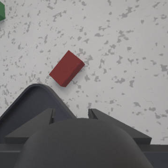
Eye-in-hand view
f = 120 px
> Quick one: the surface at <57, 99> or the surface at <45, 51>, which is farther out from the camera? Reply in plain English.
Depth comparison of the surface at <45, 51> and the surface at <57, 99>: the farther is the surface at <45, 51>.
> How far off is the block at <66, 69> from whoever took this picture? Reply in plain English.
The camera is separated from the block at <66, 69> by 0.174 metres.
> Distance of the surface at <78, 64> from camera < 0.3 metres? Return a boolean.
True
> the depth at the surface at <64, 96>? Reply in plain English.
Seen from the camera, the surface at <64, 96> lies at a depth of 0.195 metres.
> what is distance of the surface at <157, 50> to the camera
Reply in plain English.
Relative to the camera, the surface at <157, 50> sits at a depth of 0.176 metres.
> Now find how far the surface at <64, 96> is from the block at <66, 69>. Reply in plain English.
The block at <66, 69> and the surface at <64, 96> are 0.048 metres apart.
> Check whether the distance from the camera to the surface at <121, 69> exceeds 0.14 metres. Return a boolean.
True
